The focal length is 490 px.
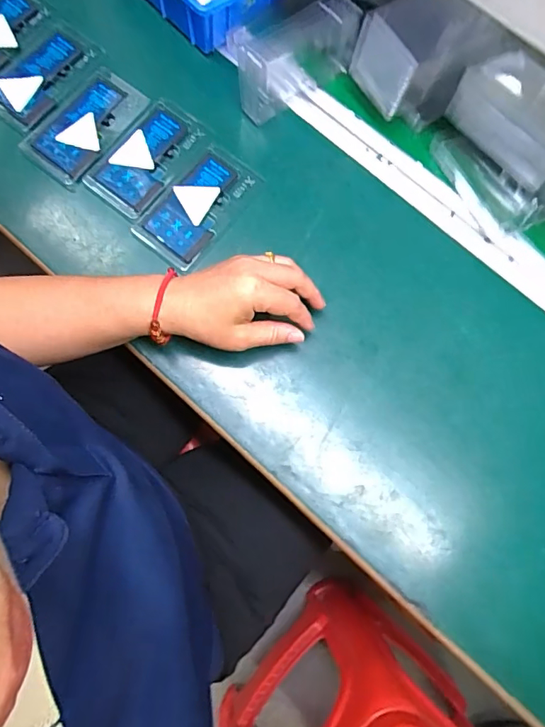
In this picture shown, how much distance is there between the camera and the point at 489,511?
1.482ft

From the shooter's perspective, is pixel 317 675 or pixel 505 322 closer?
pixel 505 322

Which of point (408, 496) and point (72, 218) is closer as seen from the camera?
point (408, 496)

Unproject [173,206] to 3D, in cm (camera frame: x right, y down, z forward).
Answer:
(-9.9, -15.8, 48.7)

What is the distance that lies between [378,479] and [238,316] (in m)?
0.195

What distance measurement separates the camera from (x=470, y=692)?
1054 millimetres

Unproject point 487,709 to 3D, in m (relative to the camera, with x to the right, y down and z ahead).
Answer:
(0.434, 0.698, 1.046)

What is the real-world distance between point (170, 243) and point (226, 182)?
0.086m

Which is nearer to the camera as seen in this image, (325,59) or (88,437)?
(88,437)

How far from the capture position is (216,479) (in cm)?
58.9

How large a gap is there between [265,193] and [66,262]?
0.215 m

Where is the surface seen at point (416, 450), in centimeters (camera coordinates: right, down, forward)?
(13.1, 7.9, 45.8)

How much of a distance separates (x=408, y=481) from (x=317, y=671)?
2.616ft

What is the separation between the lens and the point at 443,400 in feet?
1.532

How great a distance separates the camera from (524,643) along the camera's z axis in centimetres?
43.5

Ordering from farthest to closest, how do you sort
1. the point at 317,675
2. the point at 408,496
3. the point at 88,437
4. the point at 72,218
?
the point at 317,675, the point at 72,218, the point at 408,496, the point at 88,437

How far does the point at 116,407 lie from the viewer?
0.602 metres

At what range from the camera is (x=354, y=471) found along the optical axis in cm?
45.4

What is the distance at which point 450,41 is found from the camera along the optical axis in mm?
453

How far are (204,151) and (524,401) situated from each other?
0.398 metres

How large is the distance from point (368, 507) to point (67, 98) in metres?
0.511

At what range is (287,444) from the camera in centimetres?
45.6

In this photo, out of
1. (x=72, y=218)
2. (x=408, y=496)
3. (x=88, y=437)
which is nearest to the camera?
(x=88, y=437)
